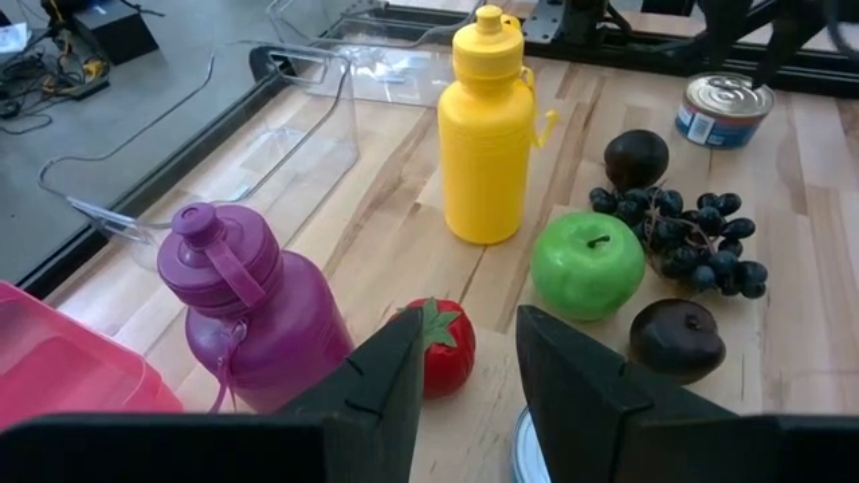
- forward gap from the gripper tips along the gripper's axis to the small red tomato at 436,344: 5.6 in
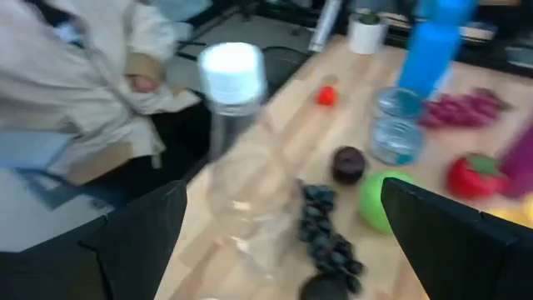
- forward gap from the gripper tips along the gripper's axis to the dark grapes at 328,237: 7.0 in
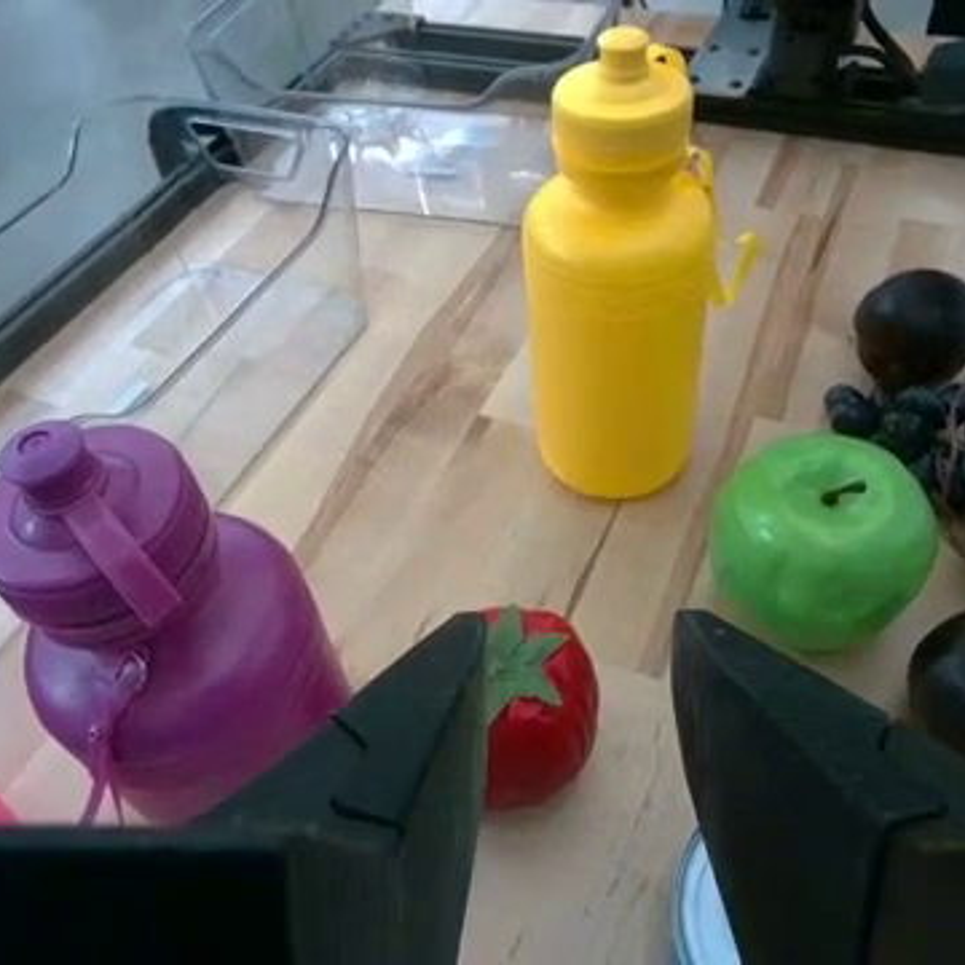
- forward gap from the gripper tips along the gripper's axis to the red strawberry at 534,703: 5.5 in
